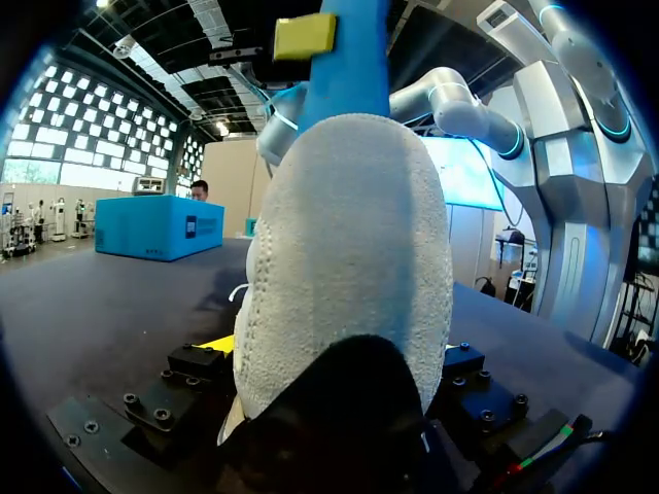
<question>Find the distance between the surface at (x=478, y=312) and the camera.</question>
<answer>0.255 meters</answer>
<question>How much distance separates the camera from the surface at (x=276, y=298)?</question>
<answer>0.062 meters</answer>
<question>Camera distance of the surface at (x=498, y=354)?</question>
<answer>0.141 meters</answer>
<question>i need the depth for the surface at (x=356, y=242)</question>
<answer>0.063 meters</answer>
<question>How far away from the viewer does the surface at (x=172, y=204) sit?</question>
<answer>0.360 meters</answer>
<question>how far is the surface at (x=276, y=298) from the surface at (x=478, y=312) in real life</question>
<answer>0.313 meters</answer>
